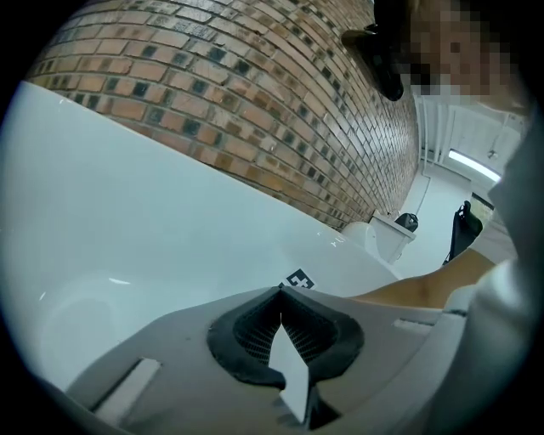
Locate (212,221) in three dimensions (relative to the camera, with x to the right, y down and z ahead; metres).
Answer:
(-0.189, 0.013, 0.366)

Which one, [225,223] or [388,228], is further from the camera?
[388,228]

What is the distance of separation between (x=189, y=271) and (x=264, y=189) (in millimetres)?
389

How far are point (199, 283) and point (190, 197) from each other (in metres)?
0.280

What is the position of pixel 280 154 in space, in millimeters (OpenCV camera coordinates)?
(21, -229, 438)

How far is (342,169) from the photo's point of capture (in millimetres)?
627

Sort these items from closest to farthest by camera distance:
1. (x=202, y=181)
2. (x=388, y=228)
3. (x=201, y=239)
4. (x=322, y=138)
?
(x=202, y=181)
(x=201, y=239)
(x=322, y=138)
(x=388, y=228)

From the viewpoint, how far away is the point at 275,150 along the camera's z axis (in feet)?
1.392

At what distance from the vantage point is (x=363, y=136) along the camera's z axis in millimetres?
586

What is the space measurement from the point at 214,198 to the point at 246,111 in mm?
280

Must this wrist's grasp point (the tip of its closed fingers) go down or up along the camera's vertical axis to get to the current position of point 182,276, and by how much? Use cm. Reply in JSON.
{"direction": "down", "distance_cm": 13.4}

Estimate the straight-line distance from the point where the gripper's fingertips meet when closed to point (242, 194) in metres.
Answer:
0.327

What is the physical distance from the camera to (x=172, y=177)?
270 millimetres

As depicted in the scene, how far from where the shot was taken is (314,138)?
0.465 m

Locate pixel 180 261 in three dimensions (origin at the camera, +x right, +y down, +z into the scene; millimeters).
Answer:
(-288, 136, 331)

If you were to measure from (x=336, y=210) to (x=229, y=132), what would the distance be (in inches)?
28.72

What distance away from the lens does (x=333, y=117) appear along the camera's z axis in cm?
45.0

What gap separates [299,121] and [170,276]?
2.233 ft

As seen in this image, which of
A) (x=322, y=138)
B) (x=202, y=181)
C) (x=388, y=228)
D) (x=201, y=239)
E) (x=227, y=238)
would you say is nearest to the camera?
(x=202, y=181)

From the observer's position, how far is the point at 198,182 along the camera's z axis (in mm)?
311

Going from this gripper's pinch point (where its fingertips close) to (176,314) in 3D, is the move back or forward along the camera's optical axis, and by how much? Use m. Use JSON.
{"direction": "back", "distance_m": 0.056}

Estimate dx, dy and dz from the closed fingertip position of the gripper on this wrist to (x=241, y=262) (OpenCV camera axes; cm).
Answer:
(-13.3, 12.1, 35.9)

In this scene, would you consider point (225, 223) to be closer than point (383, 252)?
Yes

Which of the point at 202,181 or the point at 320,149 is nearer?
the point at 202,181

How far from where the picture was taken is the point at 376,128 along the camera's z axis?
0.609 metres

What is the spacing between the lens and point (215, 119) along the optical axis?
29.4 cm

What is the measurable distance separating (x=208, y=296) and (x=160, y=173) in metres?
0.403
